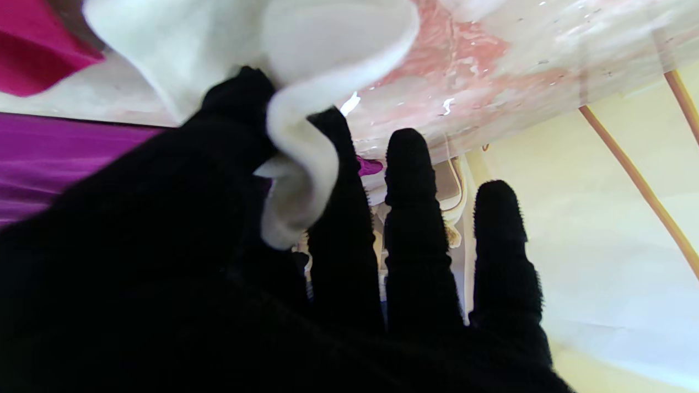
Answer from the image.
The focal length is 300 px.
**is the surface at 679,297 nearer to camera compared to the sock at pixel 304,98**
no

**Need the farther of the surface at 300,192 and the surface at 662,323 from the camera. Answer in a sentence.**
Of the two, the surface at 300,192 and the surface at 662,323, the farther is the surface at 662,323.

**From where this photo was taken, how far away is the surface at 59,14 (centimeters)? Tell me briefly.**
The surface at 59,14 is at a depth of 8.7 centimeters.

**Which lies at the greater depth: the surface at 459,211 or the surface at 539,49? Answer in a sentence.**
Comparing the surface at 459,211 with the surface at 539,49, the object at greater depth is the surface at 459,211.

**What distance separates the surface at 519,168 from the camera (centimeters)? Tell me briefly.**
The surface at 519,168 sits 51.1 centimeters from the camera.

